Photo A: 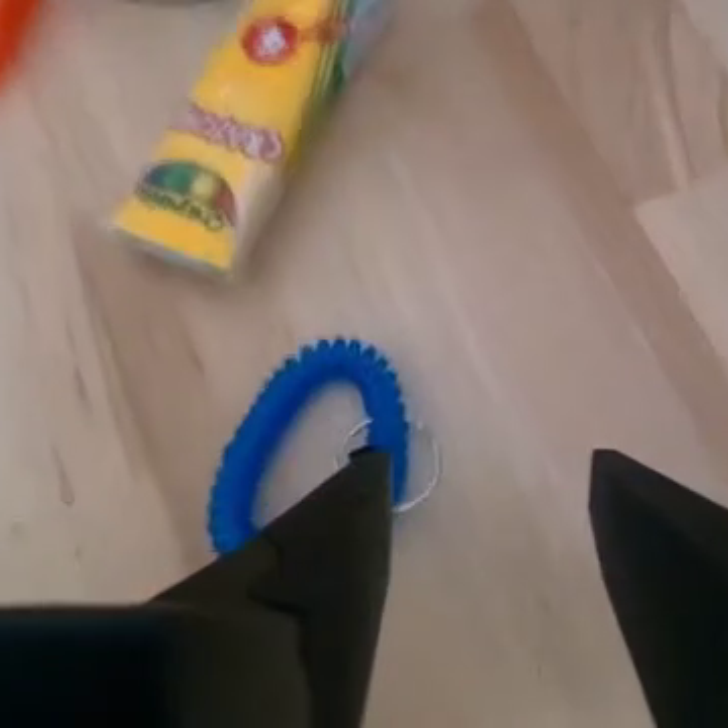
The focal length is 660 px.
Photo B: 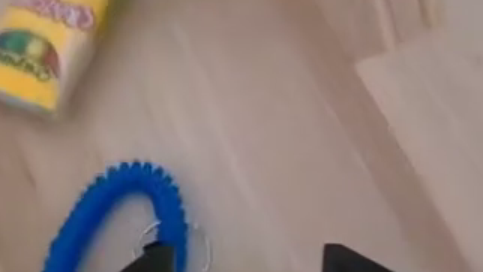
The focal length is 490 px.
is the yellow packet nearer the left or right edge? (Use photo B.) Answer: left
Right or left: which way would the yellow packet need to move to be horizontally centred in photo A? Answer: right
